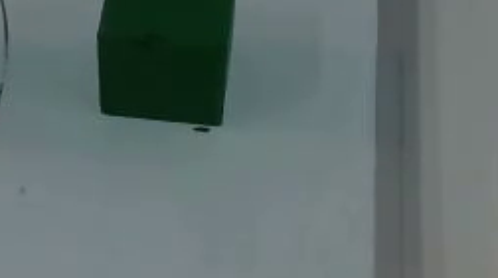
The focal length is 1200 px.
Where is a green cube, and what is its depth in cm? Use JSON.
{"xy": [168, 34], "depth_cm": 45.1}
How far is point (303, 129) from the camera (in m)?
0.481
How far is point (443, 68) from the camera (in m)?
0.501
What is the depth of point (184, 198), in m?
0.462
